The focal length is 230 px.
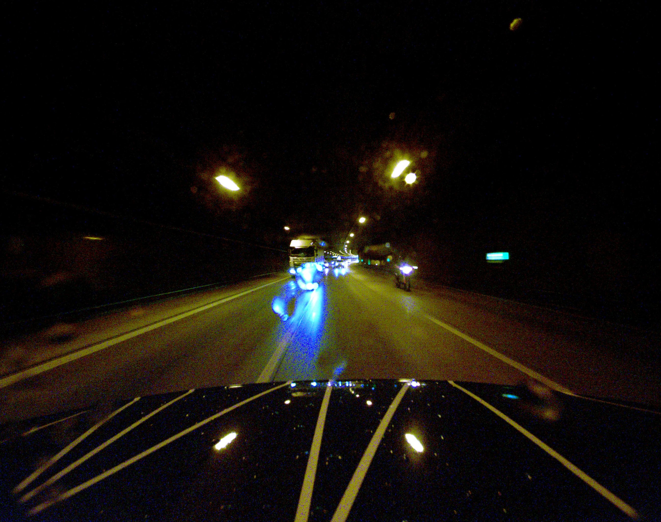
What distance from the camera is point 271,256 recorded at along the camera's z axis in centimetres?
3240

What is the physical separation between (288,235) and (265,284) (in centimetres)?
1102

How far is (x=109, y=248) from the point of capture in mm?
8863

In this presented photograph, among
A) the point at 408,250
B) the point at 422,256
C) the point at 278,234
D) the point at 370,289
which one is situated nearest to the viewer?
the point at 370,289

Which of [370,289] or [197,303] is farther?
[370,289]

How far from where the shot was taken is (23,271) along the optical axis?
6372 millimetres

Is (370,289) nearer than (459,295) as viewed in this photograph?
No

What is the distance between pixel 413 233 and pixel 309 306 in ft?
51.0

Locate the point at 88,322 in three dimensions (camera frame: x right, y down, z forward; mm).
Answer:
(-7300, 1765, 6975)

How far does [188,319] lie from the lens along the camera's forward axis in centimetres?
718

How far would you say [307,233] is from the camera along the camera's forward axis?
88.0 ft

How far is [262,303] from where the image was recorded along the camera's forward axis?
9682 millimetres

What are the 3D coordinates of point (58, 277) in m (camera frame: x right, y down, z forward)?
(-8.42, 0.44, 7.16)

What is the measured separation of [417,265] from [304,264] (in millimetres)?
10383

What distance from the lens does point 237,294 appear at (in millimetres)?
12414

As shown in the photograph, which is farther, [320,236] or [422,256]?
[320,236]

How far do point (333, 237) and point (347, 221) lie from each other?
45.0ft

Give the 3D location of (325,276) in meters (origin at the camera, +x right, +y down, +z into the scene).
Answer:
(-0.74, 1.36, 25.35)

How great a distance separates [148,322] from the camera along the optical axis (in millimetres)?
6941

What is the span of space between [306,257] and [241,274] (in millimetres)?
6205

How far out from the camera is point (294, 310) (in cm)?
797

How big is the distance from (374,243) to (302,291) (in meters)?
31.6

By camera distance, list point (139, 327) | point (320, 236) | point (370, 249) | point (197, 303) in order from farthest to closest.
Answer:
point (370, 249) > point (320, 236) > point (197, 303) > point (139, 327)
